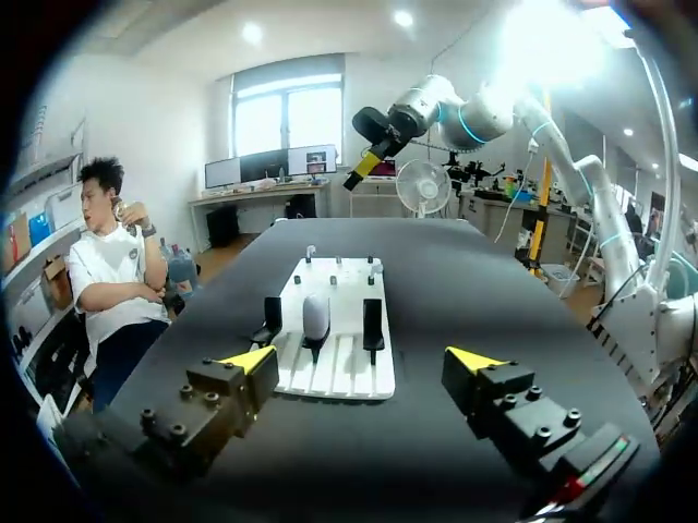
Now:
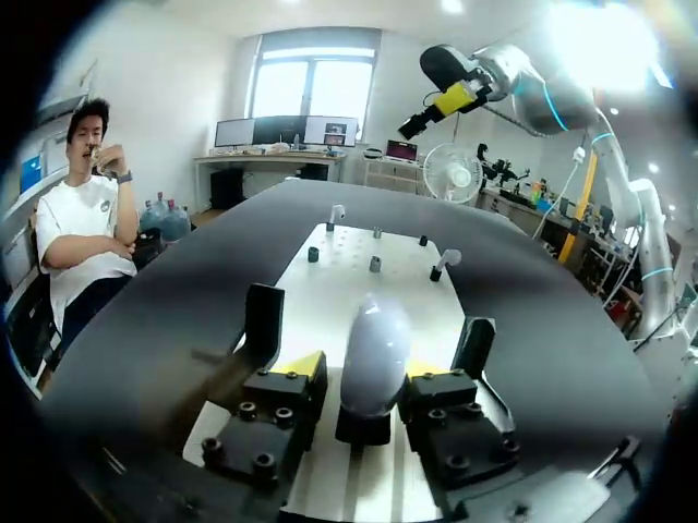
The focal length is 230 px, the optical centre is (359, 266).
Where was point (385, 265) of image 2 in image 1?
[341, 279]
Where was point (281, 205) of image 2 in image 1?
[275, 246]
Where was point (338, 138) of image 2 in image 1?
[320, 166]
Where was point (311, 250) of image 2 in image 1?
[295, 277]
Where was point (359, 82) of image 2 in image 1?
[331, 108]
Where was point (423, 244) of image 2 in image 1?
[370, 261]
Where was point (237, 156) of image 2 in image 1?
[228, 196]
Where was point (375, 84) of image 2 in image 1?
[346, 108]
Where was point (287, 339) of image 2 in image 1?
[285, 322]
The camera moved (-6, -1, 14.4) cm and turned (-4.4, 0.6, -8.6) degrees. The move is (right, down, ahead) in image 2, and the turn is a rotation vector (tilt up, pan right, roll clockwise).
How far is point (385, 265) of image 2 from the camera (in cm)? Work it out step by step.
In image 1: (341, 279)
Lens distortion: small
Without the rotation = (341, 279) rotated by (4.4, -0.6, 8.6) degrees = (338, 258)
Disparity in x = 338 - 385 = -47 px
Pixels from centre = 338 - 359 = -21 px
Depth = (focal length * move right - pixels from centre * move ahead) / disparity = (230 * (-6) - (-21) * 14.4) / (-47) = (-1380 - (-302.4)) / (-47) = -1077.6 / (-47) = 22.9 cm
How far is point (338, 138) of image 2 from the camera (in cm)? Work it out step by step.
In image 1: (320, 166)
Lens distortion: too large to triangulate
Estimated depth: about 215.4 cm
